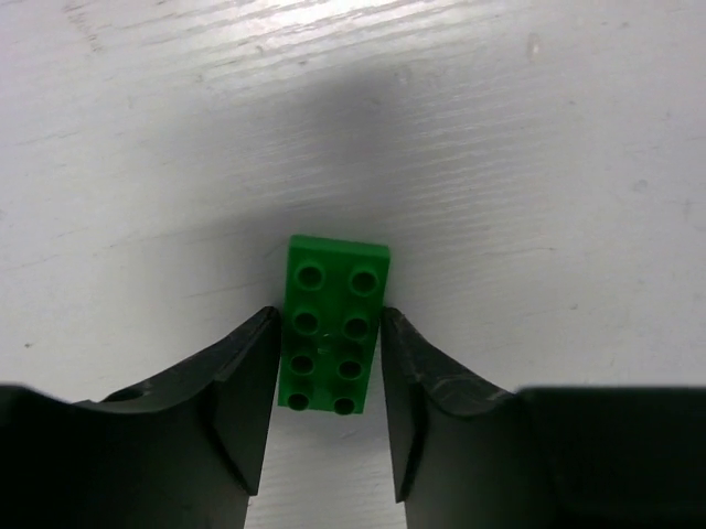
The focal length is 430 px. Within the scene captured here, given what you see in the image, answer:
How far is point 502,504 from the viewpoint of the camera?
0.039 metres

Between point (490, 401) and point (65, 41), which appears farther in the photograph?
point (65, 41)

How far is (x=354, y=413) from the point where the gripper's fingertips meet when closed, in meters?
0.038

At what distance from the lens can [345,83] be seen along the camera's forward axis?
0.392 ft

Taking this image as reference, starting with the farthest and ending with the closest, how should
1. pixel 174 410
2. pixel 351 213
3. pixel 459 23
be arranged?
pixel 351 213
pixel 459 23
pixel 174 410

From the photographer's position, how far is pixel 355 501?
0.626 ft

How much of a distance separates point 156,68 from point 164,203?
0.038 meters

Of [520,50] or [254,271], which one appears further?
[254,271]

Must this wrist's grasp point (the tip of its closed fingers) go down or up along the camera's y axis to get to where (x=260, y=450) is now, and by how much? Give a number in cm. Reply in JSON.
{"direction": "down", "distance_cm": 3.1}

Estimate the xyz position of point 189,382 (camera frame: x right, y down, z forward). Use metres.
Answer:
(-0.029, 0.022, 0.081)

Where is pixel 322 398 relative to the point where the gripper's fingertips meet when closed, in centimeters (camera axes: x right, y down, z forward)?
(-0.3, 3.0, 0.6)

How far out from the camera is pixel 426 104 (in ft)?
0.399

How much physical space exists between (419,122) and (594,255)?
0.238ft

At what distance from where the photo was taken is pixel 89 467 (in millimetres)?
45

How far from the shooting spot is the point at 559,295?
0.480ft

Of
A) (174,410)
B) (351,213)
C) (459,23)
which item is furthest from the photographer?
(351,213)

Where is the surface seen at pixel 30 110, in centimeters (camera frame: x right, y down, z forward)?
(-9.1, -4.6, 12.3)

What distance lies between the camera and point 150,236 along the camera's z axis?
139 mm

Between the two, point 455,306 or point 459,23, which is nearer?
point 459,23

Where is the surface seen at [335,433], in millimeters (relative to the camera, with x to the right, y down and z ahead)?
(-4, 66, 174)

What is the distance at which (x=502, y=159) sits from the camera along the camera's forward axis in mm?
128

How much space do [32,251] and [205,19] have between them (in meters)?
0.094

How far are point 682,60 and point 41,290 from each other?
20.8 cm

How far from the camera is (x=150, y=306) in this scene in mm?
150

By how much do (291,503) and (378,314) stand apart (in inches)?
4.28

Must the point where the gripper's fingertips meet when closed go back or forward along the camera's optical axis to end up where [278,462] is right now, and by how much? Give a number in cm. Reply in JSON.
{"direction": "forward", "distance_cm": 3.1}
